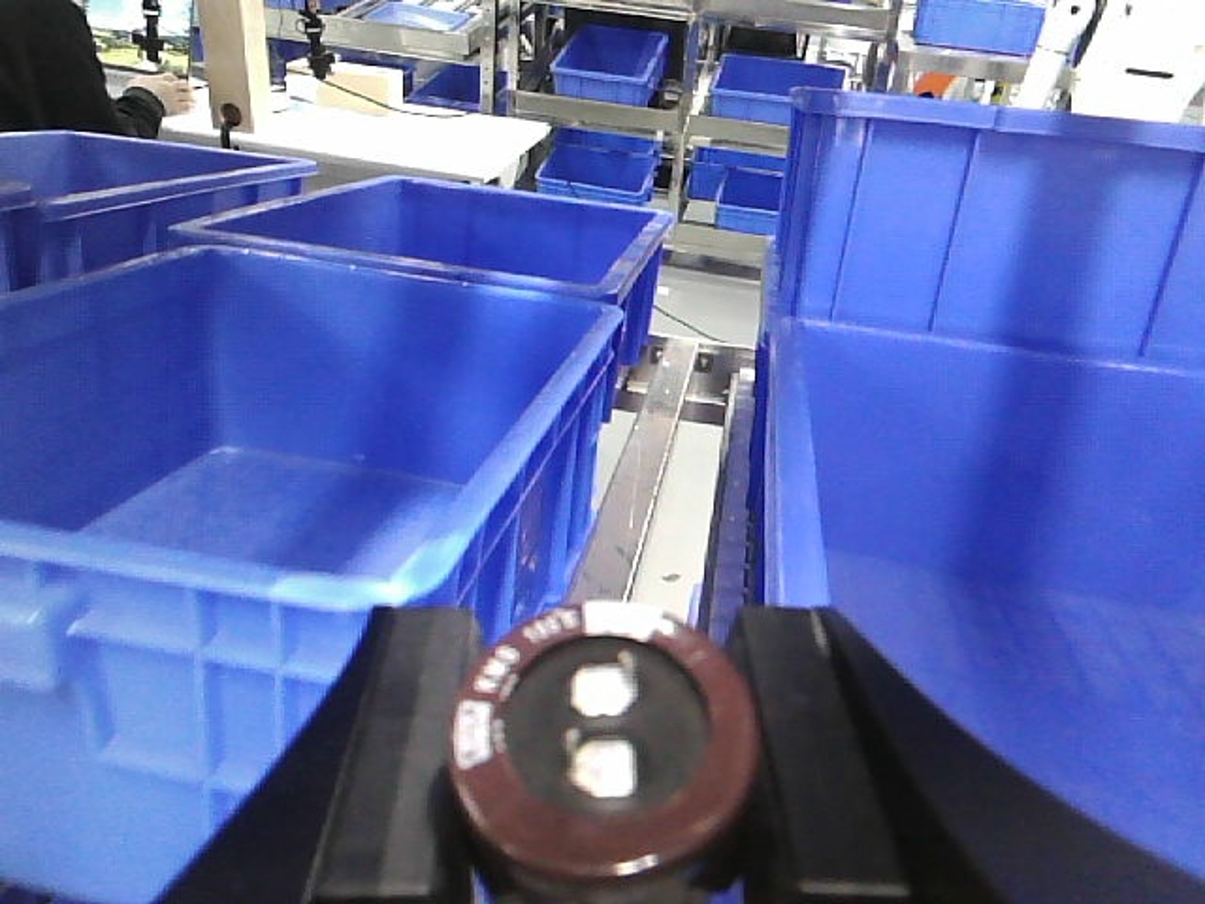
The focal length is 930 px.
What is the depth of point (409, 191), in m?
1.093
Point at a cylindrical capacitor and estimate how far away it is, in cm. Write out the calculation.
Pixel: (605, 726)
Edges: (452, 753), (755, 753)
Span in pixels = 755 - 452 = 303 px
Actual span ≈ 2.8 cm
Depth = focal length * actual span / span in pixels = 930 * 2.8 / 303 = 8.6 cm
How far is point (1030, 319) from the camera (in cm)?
60.6
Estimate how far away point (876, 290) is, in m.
0.618
